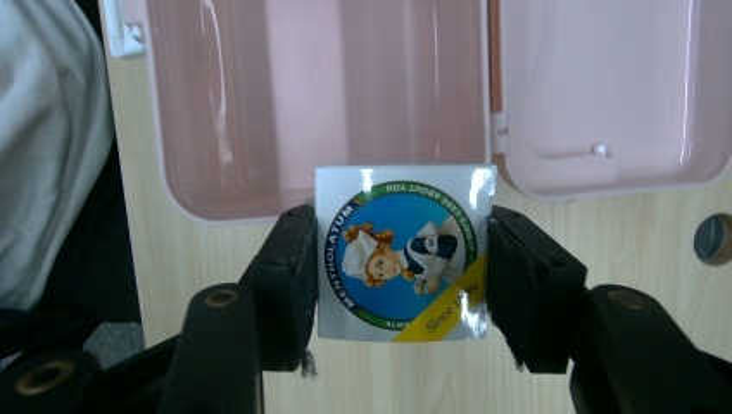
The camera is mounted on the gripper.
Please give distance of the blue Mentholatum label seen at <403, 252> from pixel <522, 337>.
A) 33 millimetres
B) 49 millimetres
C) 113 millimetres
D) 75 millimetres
A) 33 millimetres
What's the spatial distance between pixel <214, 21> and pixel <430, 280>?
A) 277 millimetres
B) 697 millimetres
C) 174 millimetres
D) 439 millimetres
A) 277 millimetres
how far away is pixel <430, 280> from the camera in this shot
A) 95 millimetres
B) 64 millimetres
A) 95 millimetres
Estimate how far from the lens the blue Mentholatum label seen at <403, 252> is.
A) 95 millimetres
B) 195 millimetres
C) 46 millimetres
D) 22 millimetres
A) 95 millimetres
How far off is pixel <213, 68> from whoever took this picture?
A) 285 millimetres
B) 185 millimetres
A) 285 millimetres
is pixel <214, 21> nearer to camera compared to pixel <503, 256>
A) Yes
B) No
B) No
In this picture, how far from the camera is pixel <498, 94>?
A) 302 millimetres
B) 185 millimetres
B) 185 millimetres
